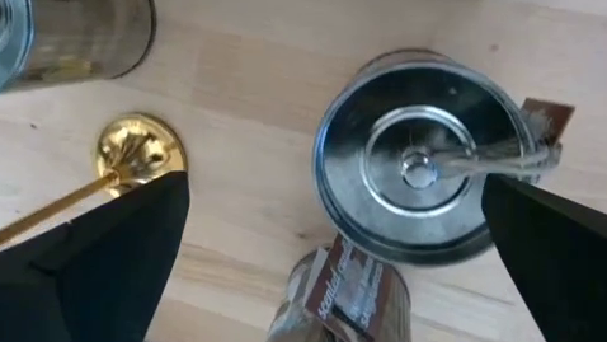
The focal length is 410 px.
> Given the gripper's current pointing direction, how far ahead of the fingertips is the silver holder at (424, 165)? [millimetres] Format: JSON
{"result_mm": 33}
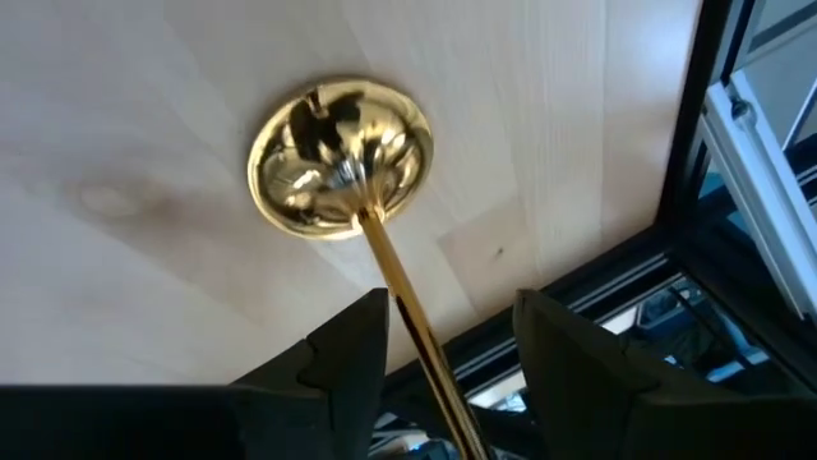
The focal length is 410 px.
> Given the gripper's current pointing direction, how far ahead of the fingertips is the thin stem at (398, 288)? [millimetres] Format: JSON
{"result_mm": 20}
